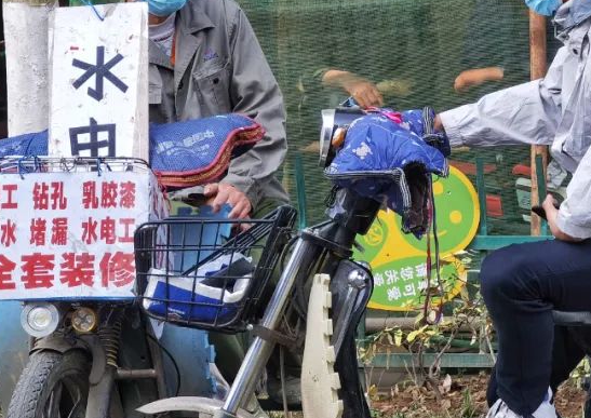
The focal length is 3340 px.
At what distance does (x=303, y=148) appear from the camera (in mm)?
14903

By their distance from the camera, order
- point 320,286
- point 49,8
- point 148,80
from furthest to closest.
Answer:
point 49,8 → point 148,80 → point 320,286

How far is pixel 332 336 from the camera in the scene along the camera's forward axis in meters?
8.89

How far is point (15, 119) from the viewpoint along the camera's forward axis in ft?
44.4

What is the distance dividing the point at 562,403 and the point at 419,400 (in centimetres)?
60

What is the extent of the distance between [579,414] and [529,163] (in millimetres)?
1808

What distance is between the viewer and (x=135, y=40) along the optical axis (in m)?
10.1

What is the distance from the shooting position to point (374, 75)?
14934 millimetres

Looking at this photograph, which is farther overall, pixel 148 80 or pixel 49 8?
pixel 49 8

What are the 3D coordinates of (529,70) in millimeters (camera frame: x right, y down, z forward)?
(1041, -614, 14848)

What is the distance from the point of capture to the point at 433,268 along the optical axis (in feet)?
46.5

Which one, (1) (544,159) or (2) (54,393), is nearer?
(2) (54,393)

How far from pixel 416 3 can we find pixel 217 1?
3540 millimetres

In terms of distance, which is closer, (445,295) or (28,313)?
(28,313)

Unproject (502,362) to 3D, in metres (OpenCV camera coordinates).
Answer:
(0.56, 0.42, 9.07)

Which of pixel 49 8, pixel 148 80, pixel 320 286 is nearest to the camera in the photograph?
pixel 320 286

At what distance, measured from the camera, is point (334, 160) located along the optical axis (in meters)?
8.98

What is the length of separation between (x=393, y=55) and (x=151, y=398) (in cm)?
478

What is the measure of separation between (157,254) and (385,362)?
17.3 feet

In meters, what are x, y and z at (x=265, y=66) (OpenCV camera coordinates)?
(-0.10, -0.49, 11.37)

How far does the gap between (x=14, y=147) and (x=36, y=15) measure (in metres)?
3.27

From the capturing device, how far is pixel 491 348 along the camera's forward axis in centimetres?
1402

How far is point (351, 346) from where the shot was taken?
9.10 m
